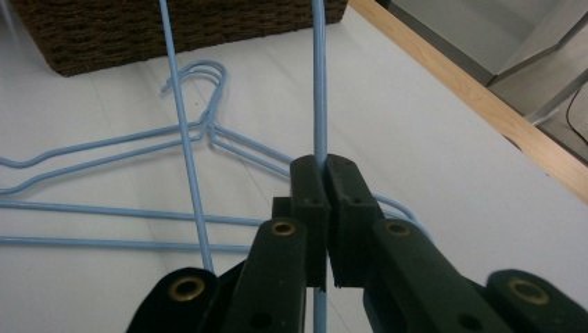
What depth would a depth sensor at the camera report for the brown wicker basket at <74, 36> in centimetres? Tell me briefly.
28 centimeters or so.
